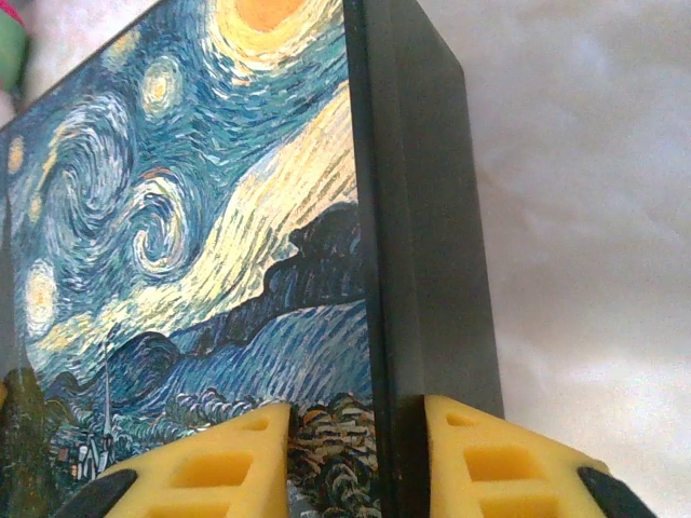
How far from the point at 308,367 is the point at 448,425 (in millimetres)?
31

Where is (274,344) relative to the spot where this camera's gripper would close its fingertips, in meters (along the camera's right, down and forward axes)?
(-0.017, -0.017, 0.004)

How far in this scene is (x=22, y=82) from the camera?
0.435 meters

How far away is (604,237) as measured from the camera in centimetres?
13.5

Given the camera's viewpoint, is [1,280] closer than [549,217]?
No

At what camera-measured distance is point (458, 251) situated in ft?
0.413

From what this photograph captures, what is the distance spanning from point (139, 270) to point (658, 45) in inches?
6.91

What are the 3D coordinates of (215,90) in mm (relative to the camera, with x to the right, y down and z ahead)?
(-36, -48, 117)

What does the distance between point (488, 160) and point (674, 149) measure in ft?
0.183

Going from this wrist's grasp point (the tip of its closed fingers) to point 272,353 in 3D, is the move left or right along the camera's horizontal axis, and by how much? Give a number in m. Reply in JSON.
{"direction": "left", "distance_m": 0.017}

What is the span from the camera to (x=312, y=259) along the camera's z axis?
0.094 m

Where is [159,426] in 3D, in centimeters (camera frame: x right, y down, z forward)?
(-5.3, 4.6, 12.0)

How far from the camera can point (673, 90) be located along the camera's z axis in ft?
0.420

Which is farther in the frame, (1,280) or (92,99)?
(1,280)

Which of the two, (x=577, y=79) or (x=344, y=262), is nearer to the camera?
(x=344, y=262)

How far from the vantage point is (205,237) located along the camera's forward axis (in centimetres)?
11.4

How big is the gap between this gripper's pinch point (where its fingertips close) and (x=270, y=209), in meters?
0.052

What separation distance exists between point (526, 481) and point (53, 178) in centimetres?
18.9

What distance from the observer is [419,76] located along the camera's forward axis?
116 millimetres

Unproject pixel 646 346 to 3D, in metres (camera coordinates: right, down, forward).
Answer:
(0.091, 0.025, 0.127)

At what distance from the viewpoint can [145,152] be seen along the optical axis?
13.3 centimetres

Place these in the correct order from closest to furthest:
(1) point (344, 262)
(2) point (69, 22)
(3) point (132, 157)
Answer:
(1) point (344, 262) < (3) point (132, 157) < (2) point (69, 22)

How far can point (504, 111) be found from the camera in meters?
0.156

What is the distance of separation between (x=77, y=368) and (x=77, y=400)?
11 mm

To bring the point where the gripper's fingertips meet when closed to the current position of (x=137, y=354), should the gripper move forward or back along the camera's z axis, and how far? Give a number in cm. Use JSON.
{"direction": "forward", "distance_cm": 3.5}

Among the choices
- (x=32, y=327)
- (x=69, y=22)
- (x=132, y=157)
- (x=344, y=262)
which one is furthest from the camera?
(x=69, y=22)

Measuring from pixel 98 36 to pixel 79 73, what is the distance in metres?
0.243
